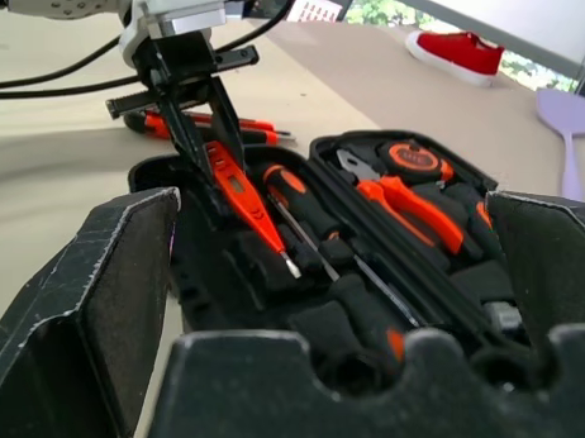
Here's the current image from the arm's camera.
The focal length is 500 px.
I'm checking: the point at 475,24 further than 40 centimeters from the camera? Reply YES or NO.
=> YES
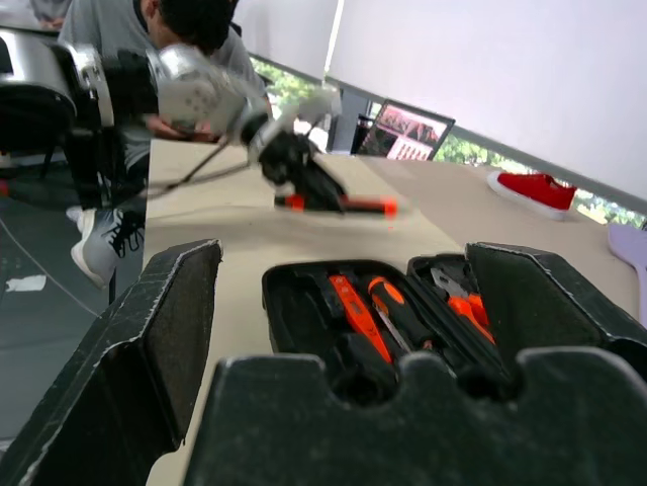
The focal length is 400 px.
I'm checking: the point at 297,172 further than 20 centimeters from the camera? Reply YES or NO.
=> YES
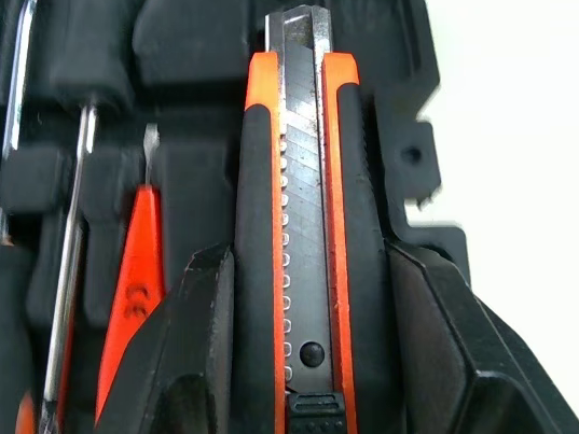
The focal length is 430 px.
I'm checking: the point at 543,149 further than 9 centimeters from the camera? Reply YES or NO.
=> YES
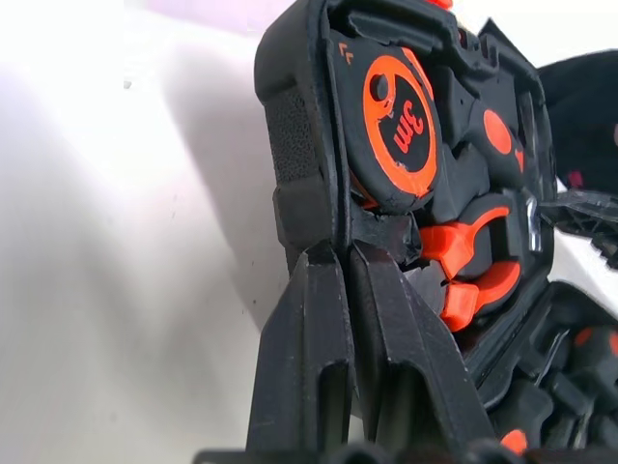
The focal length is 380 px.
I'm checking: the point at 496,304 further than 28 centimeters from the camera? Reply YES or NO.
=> NO
